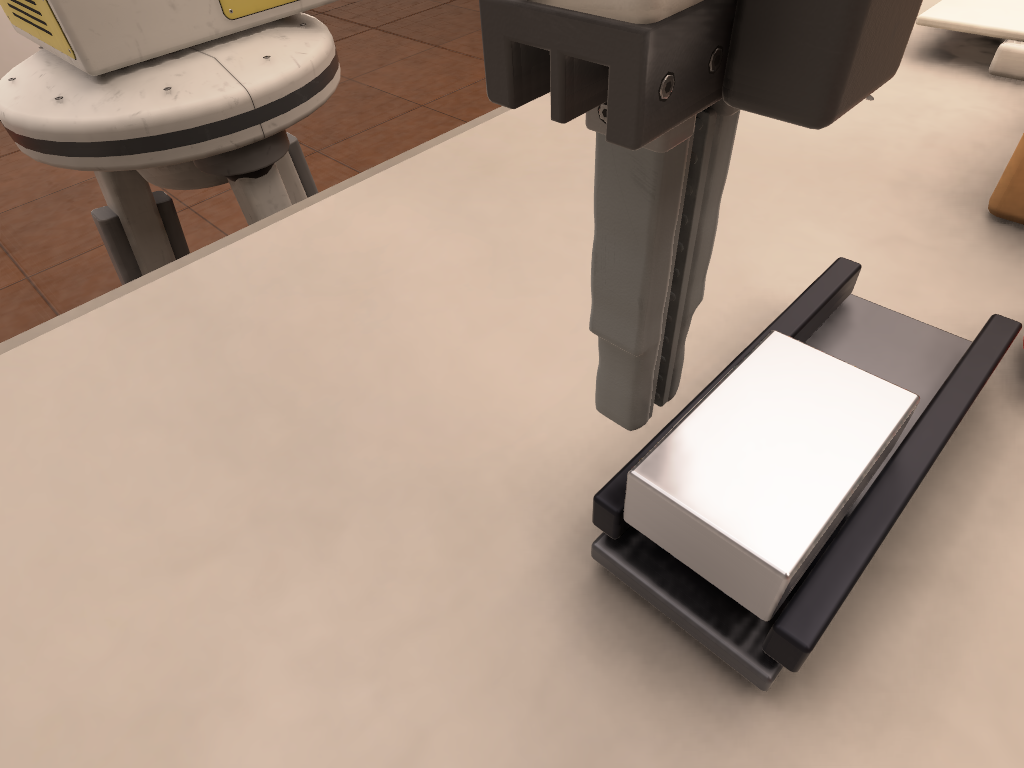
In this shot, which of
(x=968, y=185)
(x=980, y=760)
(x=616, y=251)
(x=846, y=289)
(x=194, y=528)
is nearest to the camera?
(x=616, y=251)

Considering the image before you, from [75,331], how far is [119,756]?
0.25 meters

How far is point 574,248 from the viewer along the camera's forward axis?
393 mm

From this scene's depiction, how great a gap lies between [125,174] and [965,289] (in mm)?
807

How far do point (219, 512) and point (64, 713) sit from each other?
0.275ft

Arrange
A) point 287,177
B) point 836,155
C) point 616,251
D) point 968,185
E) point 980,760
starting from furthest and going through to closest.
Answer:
point 287,177, point 836,155, point 968,185, point 980,760, point 616,251

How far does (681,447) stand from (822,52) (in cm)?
12.3

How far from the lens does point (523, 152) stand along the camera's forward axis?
0.49 meters

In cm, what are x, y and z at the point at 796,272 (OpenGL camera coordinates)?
(16.2, 6.3, -36.1)

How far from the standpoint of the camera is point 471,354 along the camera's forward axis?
1.084ft

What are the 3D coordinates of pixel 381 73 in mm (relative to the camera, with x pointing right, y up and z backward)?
(-583, 1388, -2836)

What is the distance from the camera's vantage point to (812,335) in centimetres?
30.2

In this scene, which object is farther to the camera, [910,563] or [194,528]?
[194,528]

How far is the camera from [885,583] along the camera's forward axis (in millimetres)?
230

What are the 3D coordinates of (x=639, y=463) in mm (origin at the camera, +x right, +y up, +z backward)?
(40, -25, -198)

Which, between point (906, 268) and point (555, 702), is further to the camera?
point (906, 268)

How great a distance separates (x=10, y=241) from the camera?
200.0cm

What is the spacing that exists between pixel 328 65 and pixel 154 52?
0.525 ft

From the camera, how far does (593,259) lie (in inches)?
6.66

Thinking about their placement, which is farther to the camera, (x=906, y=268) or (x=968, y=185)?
(x=968, y=185)

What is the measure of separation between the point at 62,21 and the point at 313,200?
28.0 cm

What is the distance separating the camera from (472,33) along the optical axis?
3.15 metres

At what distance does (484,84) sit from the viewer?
266.5 cm
